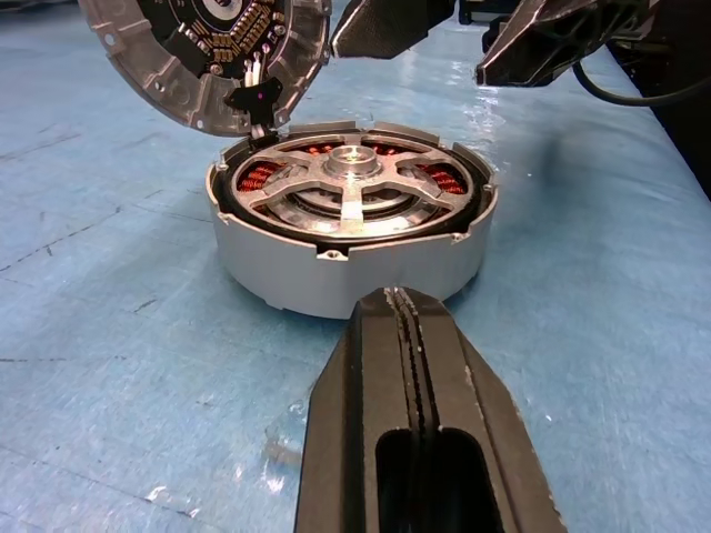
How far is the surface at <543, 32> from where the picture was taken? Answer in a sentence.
The surface at <543, 32> lies at roughly 12 centimetres from the camera.

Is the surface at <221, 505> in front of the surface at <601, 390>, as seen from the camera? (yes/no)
yes

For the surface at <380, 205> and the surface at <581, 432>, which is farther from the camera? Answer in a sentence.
As for the surface at <380, 205> and the surface at <581, 432>, the farther away is the surface at <380, 205>.

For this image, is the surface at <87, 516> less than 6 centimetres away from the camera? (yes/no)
no

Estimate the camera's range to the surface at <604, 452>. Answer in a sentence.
The surface at <604, 452> lies at roughly 11 centimetres from the camera.

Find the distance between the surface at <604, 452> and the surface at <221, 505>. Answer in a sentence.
The 3D distance between the surface at <604, 452> and the surface at <221, 505> comes to 9 centimetres.

